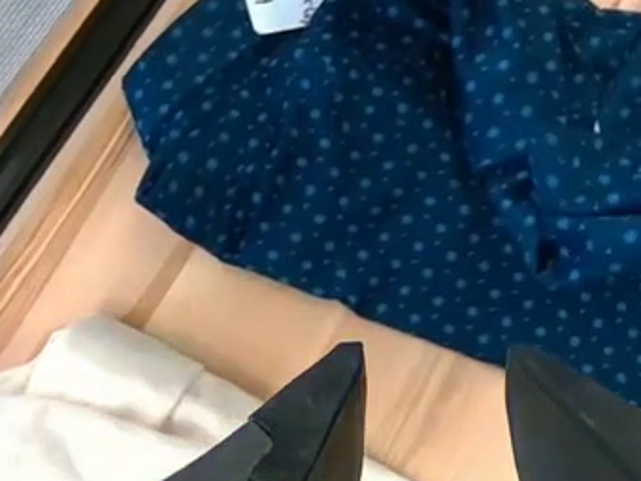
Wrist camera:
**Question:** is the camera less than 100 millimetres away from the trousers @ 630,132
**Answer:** No

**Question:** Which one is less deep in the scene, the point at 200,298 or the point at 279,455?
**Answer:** The point at 279,455

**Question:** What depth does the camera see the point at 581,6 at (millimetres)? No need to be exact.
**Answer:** ~337 millimetres

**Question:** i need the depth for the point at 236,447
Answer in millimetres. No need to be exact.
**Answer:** ~67 millimetres

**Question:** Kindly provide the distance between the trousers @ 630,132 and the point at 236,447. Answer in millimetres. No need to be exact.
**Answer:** ~315 millimetres

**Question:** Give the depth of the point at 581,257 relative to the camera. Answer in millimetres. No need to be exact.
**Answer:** ~309 millimetres

